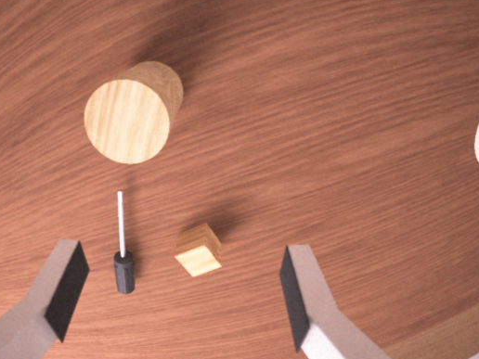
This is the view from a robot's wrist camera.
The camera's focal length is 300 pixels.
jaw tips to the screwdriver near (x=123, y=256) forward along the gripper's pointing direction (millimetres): 137
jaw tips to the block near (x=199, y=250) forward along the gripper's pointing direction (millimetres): 117
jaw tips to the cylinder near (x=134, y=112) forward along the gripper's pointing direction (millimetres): 76
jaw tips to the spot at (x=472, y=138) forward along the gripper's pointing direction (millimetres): 142
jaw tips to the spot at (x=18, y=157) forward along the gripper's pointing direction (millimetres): 152
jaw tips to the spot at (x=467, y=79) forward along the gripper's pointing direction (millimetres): 142
